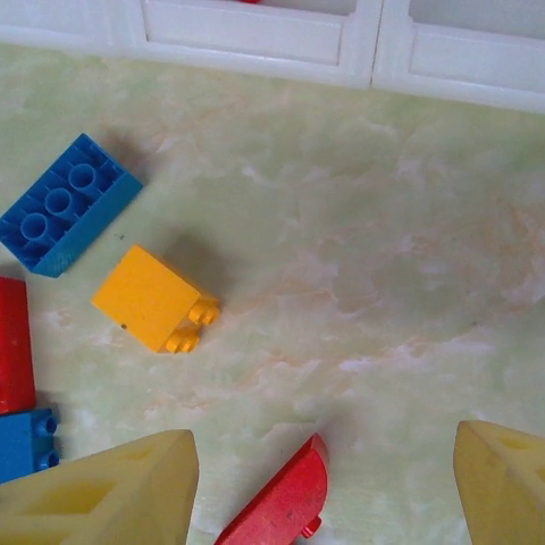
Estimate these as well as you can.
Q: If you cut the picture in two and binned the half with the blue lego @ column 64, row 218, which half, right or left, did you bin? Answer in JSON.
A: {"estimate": "left"}
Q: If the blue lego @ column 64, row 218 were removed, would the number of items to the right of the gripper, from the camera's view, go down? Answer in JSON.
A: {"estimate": "no"}
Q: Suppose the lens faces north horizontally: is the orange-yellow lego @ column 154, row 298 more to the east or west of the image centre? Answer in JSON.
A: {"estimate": "west"}
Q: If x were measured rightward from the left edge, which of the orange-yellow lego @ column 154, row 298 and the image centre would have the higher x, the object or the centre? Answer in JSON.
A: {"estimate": "the centre"}
